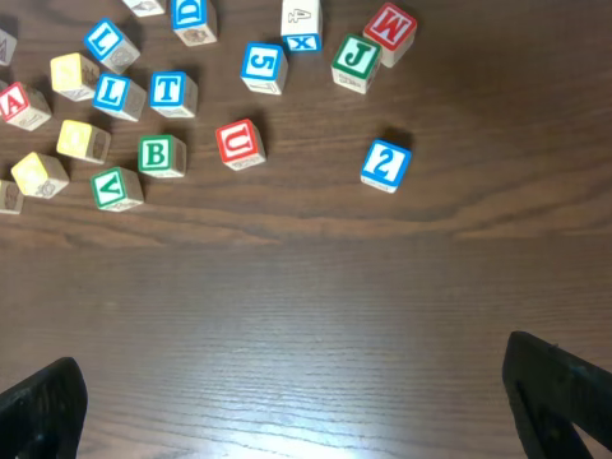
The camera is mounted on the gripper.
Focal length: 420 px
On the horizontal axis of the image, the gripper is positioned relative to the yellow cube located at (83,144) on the right.
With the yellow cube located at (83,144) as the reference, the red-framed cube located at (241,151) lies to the right in the picture.
